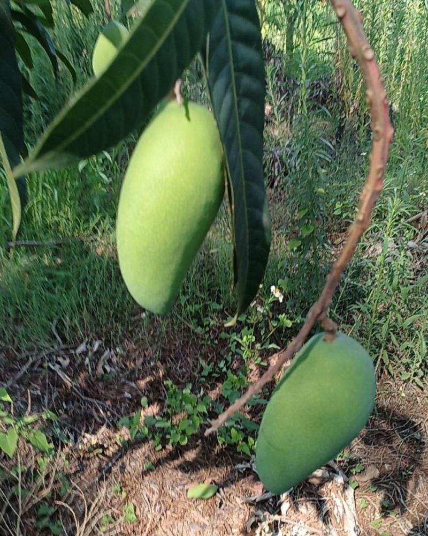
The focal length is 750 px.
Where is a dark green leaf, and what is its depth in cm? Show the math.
Position in the image: (37, 33)
Endpoints: (14, 9), (57, 72)
Apparent size = sqrt((57 - 14)^2 + (72 - 9)^2) = 76 px
True size: about 7.3 cm
Depth = focal length * true size / apparent size = 750 * 7.3 / 76 = 72.0 cm
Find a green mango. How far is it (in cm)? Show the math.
Position in the image: (169, 202)
Endpoints: (143, 306), (191, 102)
Apparent size = sqrt((191 - 143)^2 + (306 - 102)^2) = 210 px
True size: about 13.3 cm
Depth = focal length * true size / apparent size = 750 * 13.3 / 210 = 47.5 cm
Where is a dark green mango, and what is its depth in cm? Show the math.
Position in the image: (315, 410)
Endpoints: (267, 488), (357, 343)
Apparent size = sqrt((357 - 267)^2 + (488 - 343)^2) = 171 px
True size: about 12.0 cm
Depth = focal length * true size / apparent size = 750 * 12.0 / 171 = 52.6 cm
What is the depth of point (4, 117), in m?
0.57
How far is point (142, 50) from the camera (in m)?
0.42
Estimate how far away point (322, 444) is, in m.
0.53
